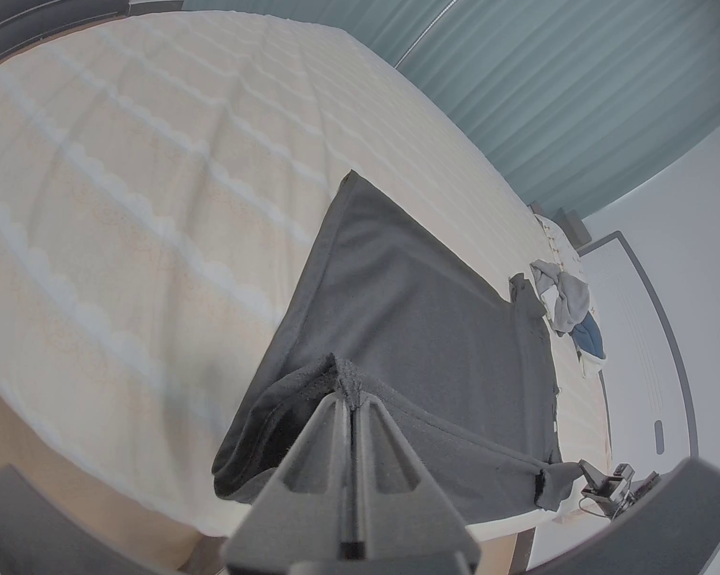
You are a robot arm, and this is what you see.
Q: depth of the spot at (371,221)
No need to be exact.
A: Roughly 27 cm.
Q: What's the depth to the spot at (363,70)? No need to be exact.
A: Roughly 56 cm.
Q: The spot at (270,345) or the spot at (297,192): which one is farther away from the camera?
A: The spot at (297,192).
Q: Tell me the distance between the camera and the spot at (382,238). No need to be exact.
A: Roughly 27 cm.
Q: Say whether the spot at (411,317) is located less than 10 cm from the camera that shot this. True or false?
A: False.
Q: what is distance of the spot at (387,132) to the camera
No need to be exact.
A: Roughly 42 cm.
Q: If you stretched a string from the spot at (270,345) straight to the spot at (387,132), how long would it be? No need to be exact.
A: Roughly 45 cm.
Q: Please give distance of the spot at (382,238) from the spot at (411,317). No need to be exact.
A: Roughly 9 cm.
